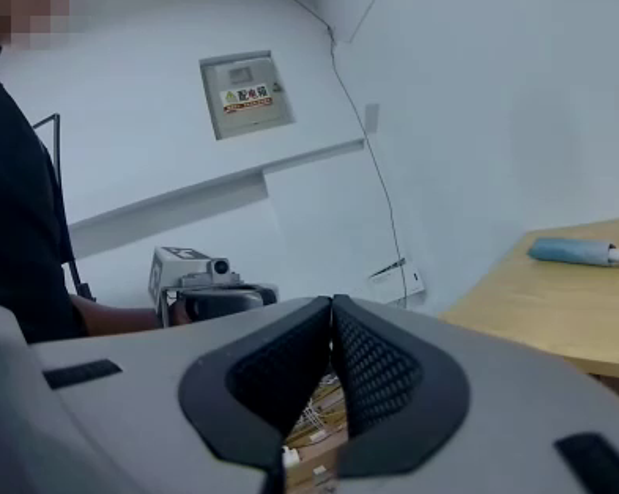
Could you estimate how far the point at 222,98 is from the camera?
4.020 ft

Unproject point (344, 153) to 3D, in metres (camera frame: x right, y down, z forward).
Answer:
(0.215, -0.587, 1.408)

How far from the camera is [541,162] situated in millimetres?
608

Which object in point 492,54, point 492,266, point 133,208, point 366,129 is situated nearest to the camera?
point 492,54

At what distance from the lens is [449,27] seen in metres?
0.618

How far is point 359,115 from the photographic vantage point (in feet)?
4.457

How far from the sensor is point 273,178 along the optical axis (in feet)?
4.335

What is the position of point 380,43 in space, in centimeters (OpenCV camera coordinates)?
(38.5, -113.3, 97.8)

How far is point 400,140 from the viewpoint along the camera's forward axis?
3.975 ft

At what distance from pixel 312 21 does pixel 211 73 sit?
89.4 cm

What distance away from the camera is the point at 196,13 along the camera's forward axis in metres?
1.085

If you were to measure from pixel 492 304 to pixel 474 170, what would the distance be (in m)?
0.662

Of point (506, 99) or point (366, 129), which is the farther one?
point (366, 129)

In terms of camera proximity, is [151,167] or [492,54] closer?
[492,54]

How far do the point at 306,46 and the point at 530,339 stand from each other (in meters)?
1.906

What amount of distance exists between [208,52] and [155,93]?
43.3 cm

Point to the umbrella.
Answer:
(583, 250)

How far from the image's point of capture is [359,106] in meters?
1.323
